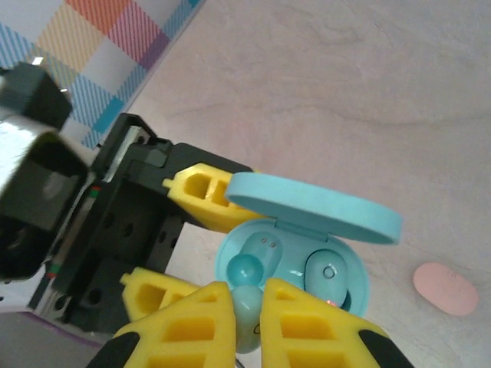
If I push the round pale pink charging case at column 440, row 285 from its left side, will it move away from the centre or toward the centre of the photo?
Away from the centre.

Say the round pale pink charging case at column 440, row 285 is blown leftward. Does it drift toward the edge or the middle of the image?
The middle.

